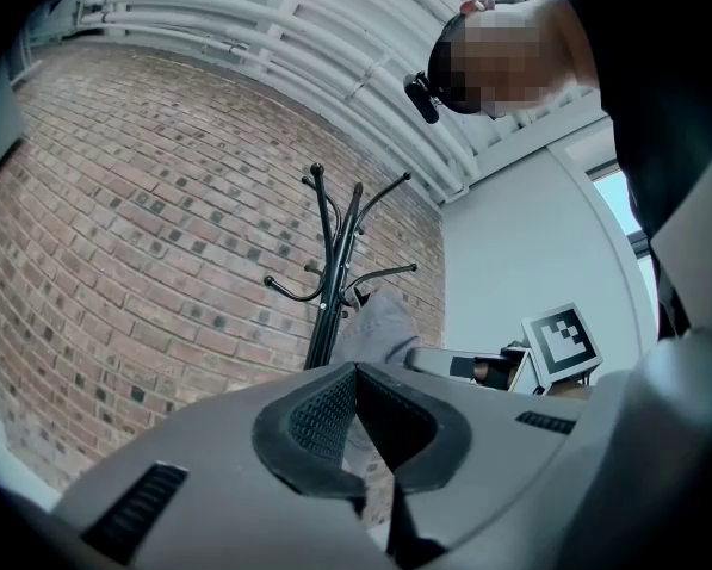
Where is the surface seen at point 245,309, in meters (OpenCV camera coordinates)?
(-0.331, 0.076, 0.487)

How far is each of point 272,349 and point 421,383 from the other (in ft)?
1.763

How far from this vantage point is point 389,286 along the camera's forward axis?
872 millimetres

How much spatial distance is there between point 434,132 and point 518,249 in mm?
902

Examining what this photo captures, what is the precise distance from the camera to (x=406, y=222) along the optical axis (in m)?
1.106

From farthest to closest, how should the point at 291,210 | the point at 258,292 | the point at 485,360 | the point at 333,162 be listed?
1. the point at 333,162
2. the point at 291,210
3. the point at 258,292
4. the point at 485,360

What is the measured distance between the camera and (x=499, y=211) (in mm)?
1077

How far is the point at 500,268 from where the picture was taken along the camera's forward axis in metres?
0.974

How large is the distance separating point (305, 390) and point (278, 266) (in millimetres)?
566

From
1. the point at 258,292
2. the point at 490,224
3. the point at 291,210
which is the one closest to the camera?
the point at 258,292

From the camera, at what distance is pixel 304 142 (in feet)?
2.473

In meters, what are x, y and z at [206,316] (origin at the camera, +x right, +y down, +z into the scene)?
(-0.417, 0.093, 0.418)

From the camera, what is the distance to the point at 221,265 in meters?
0.466

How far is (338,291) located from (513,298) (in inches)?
42.67

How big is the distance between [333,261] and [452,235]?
134.8 centimetres

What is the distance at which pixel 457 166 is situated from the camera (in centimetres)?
123.4

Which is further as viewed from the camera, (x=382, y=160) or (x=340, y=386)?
(x=382, y=160)

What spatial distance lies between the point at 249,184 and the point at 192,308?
1.557 feet

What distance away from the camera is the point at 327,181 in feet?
2.568

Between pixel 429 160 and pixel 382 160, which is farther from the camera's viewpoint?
pixel 382 160

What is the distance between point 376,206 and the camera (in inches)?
37.69

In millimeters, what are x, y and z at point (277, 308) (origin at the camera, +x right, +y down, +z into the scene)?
(-251, 76, 546)
